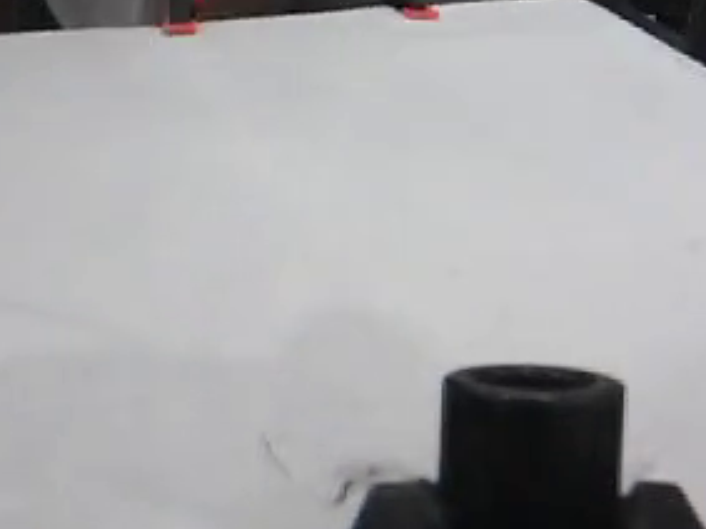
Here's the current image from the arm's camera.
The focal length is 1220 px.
### From the camera's point of view, which is nearer: the spot at pixel (362, 48) or the spot at pixel (61, 378)?
In the comparison between the spot at pixel (362, 48) and the spot at pixel (61, 378), the closer to the camera is the spot at pixel (61, 378).

### From the camera's point of view, which is nearer: the spot at pixel (679, 190) or the spot at pixel (614, 345)?
In the comparison between the spot at pixel (679, 190) and the spot at pixel (614, 345), the closer to the camera is the spot at pixel (614, 345).

### From the camera's point of view, which is nearer: the spot at pixel (679, 133) or the spot at pixel (250, 255)?
In the comparison between the spot at pixel (679, 133) and the spot at pixel (250, 255), the closer to the camera is the spot at pixel (250, 255).

### What depth does the camera see the spot at pixel (165, 335) at? Use millimetres.
Relative to the camera, the spot at pixel (165, 335) sits at a depth of 415 millimeters.

### distance from the spot at pixel (362, 48) to the spot at pixel (679, 133)? Use millimetres.
Between the spot at pixel (362, 48) and the spot at pixel (679, 133), the distance is 187 millimeters.

### I want to know how far the spot at pixel (679, 190) is from the spot at pixel (614, 345). Use millimetres.
As the crow flies, the spot at pixel (679, 190) to the spot at pixel (614, 345) is 143 millimeters.

